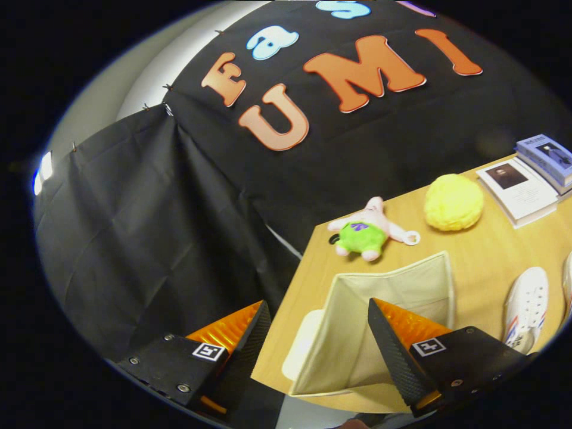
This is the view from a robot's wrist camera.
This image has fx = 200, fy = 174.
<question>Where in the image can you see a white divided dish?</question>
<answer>I can't see the white divided dish here.</answer>
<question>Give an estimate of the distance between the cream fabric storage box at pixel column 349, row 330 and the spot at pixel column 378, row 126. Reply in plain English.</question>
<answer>Measured point to point, the cream fabric storage box at pixel column 349, row 330 and the spot at pixel column 378, row 126 are 70.5 centimeters apart.</answer>
